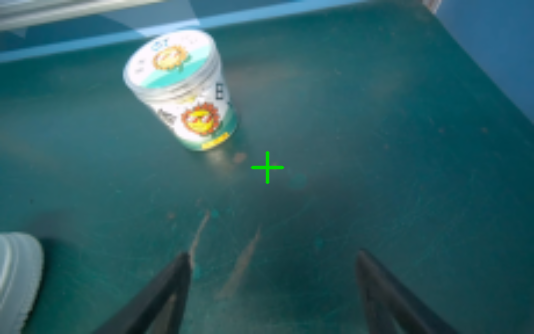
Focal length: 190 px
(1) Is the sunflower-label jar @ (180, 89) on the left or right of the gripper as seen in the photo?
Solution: left
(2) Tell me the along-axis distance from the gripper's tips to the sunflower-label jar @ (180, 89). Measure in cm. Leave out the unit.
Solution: 9.8
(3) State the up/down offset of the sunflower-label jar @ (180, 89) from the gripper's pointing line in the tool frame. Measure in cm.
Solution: 6.1 up
